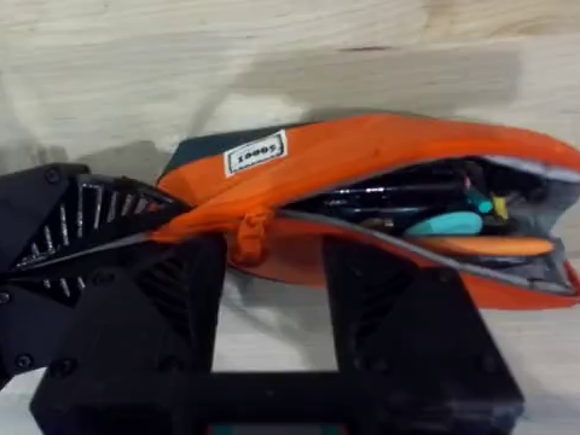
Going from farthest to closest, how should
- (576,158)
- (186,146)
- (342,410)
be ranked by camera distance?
1. (186,146)
2. (576,158)
3. (342,410)

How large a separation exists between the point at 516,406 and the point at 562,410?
254mm

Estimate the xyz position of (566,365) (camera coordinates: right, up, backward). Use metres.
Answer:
(0.181, -0.097, -0.300)

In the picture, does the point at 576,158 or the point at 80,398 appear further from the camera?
the point at 576,158

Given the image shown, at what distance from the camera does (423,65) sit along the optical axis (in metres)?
0.267

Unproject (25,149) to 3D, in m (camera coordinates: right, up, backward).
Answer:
(-0.175, 0.045, -0.285)

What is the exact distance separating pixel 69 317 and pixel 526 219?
237 millimetres

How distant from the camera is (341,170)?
20.1 centimetres

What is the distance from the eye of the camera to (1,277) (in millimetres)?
186

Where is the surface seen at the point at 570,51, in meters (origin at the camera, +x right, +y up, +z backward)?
(0.164, 0.097, -0.263)

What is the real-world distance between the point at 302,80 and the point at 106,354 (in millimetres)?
204

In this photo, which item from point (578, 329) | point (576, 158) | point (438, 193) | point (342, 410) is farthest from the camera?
point (578, 329)

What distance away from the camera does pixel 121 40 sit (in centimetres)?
27.0

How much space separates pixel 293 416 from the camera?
0.099m

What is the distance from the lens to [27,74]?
276 mm

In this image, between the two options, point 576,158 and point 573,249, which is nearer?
point 576,158

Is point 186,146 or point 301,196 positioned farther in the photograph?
point 186,146

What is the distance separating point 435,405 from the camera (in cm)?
10.3

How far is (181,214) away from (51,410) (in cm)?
12.1

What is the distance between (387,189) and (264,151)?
0.070 metres

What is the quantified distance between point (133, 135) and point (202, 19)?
0.277 ft

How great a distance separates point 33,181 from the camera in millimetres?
183

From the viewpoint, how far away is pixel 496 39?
0.864 feet
